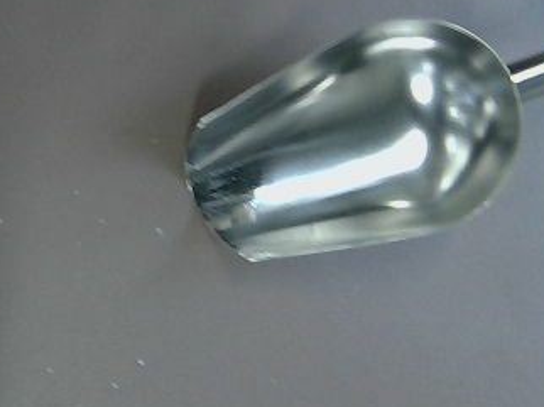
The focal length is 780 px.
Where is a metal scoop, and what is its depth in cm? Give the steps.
Location: (382, 139)
Endpoints: (410, 20), (494, 194)
Size in pixels = √((494 − 410)² + (194 − 20)²) = 193 px
True size ≈ 8.6 cm
Distance = focal length × true size / size in pixels = 780 × 8.6 / 193 = 34.8 cm
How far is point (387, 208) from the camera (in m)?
0.36
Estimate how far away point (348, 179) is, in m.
0.35
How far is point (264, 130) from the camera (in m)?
0.35
